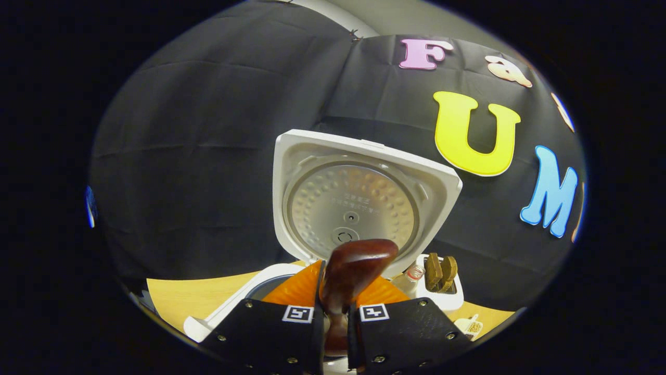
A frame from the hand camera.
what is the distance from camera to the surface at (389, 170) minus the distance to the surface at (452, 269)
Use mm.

Something like -67 millimeters.

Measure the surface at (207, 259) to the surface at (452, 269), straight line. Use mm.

Roughly 1206 millimeters in a straight line.

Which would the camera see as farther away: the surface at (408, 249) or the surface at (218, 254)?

The surface at (218, 254) is more distant.

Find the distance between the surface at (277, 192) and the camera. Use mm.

212 millimeters from the camera.

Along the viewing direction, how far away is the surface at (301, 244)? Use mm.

Its depth is about 240 millimeters.

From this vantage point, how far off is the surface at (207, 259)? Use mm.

The depth is 748 millimeters.

